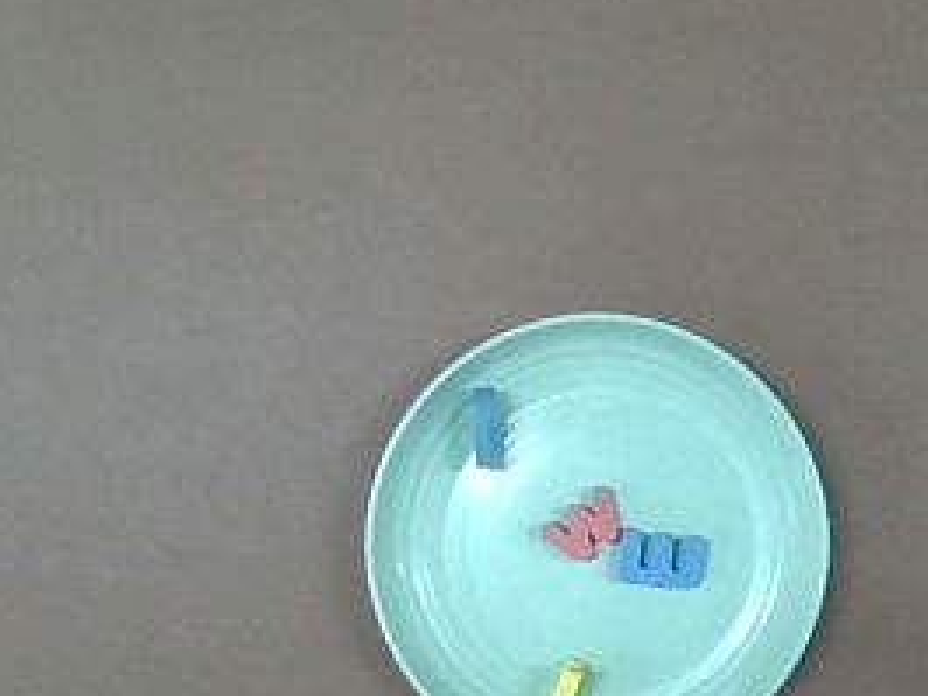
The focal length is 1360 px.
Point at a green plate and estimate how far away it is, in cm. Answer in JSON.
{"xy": [621, 403], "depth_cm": 59.9}
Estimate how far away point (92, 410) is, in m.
0.605
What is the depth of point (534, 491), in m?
0.602
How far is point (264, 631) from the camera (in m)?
0.611
